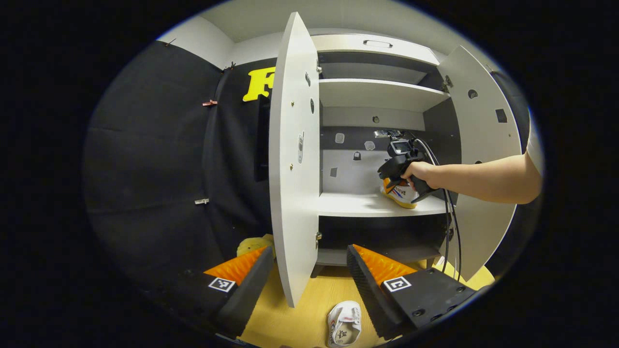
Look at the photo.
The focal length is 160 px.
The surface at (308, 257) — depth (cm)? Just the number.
31.8
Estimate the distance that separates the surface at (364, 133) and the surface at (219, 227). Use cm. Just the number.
106.8
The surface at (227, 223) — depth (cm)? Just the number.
88.3
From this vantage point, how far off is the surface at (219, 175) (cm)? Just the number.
86.4
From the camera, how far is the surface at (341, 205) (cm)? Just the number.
46.0
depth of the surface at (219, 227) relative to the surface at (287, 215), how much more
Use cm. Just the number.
67.1
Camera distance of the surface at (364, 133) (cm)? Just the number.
62.2
